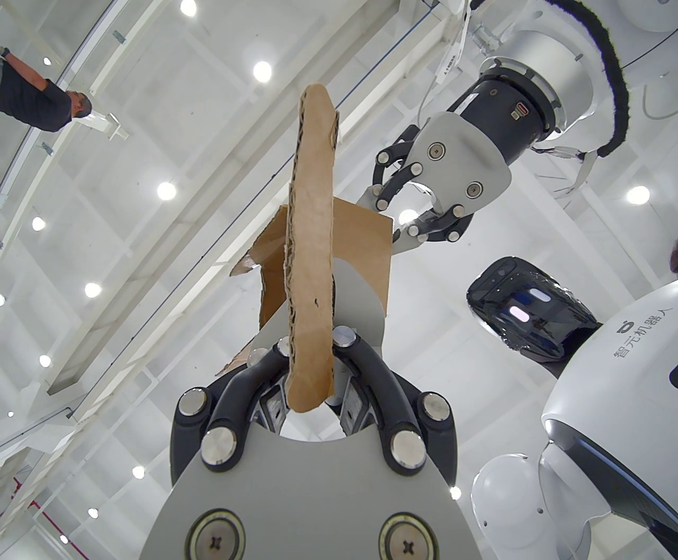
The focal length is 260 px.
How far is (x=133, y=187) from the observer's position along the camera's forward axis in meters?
3.899

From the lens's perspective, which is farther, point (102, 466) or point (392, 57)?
point (102, 466)

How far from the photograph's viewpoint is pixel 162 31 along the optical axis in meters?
3.293

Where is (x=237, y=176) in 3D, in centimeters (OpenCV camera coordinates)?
(-123.9, -138.9, 369.4)

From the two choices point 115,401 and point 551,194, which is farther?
point 115,401

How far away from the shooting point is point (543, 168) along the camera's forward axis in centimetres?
306.0

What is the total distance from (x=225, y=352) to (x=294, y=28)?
518.2 cm

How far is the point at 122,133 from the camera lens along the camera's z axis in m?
3.489

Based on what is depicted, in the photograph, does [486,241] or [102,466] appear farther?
[102,466]

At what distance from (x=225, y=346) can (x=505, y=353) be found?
15.644 feet

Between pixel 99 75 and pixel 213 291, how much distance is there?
10.775ft

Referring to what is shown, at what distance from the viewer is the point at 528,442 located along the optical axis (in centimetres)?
401.5

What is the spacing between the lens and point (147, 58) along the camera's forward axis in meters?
3.408

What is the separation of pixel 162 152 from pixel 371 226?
180.78 inches

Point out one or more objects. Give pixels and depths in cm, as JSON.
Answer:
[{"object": "carton", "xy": [312, 238], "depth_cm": 8.4}]

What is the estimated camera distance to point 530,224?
10.643ft

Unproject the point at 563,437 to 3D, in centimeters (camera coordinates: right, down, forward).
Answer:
(30.8, 20.9, 28.8)

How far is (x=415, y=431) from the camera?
0.067 metres
